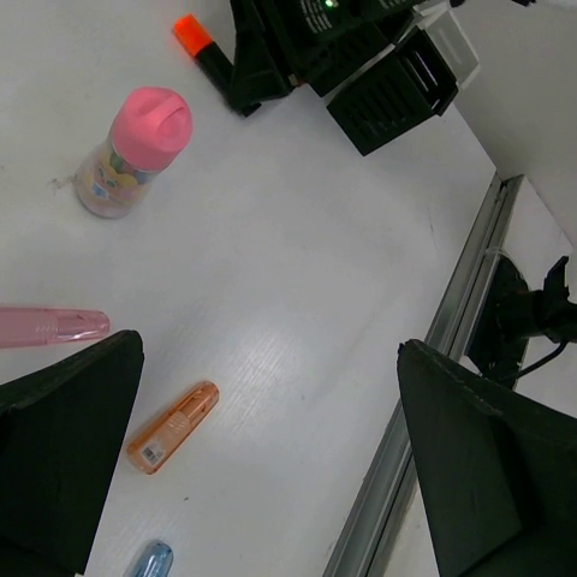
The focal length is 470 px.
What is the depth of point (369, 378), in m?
0.51
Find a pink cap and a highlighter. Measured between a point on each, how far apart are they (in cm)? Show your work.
Pink cap: at (150, 132), depth ≈ 26.6 cm
Highlighter: at (161, 438), depth ≈ 34.9 cm
Offset in the image plane ≈ 19.9 cm
Depth offset = 34.9 - 26.6 = 8.3 cm
Total distance = √(offset in the image plane² + depth offset²) = √(19.9² + 8.3²) = 21.6 cm
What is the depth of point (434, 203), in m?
0.65
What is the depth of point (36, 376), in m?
0.10
